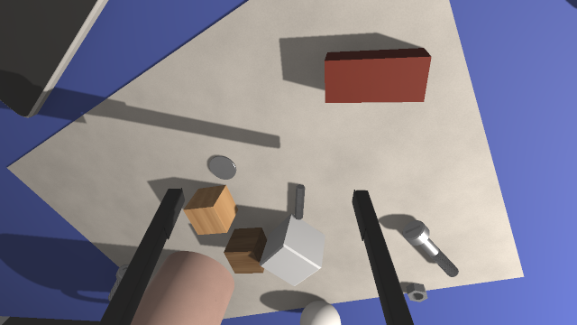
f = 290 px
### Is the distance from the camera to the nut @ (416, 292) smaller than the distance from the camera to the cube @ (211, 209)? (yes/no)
No

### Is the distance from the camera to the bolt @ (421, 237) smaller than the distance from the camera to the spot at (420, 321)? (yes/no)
Yes

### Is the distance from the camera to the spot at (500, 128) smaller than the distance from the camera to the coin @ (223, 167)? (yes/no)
Yes

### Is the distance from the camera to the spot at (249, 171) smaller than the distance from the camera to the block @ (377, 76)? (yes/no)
No

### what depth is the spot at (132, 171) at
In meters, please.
0.271 m

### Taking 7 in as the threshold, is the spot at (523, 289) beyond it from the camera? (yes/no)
Yes

